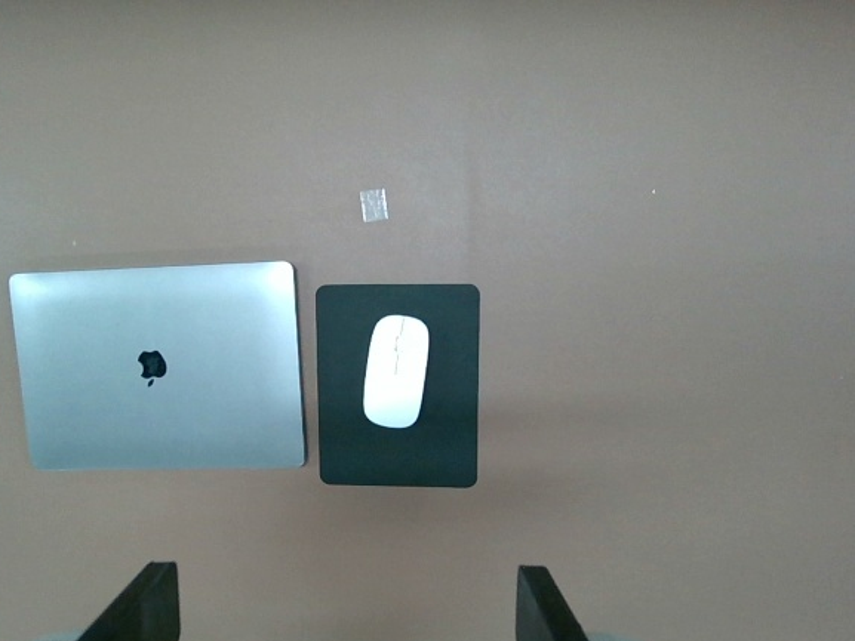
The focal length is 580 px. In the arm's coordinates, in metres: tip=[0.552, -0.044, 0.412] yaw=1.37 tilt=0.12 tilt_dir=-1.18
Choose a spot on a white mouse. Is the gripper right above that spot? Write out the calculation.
White mouse: at (396, 373)
Spot straight below the gripper: (416, 360)
Offset right in the picture ≈ -0.020 m
Offset up in the picture ≈ -0.012 m
Picture right, in the arm's axes = (cos(yaw), sin(yaw)) = (cos(1.37), sin(1.37)) = (0.199, 0.980)
Picture up, in the arm's axes = (-sin(yaw), cos(yaw)) = (-0.980, 0.199)
Move = offset right × picture right + offset up × picture up = -0.020 × (0.199, 0.980) + (-0.012) × (-0.980, 0.199) = (0.008, -0.022) m
Target = tip + move = (0.552, -0.044) + (0.008, -0.022) = (0.560, -0.066) m
Distance to move = √(0.008² + (-0.022)²) = 0.023 m
Lined up (within 0.02 m)? 0.023 ≥ 0.02, so no
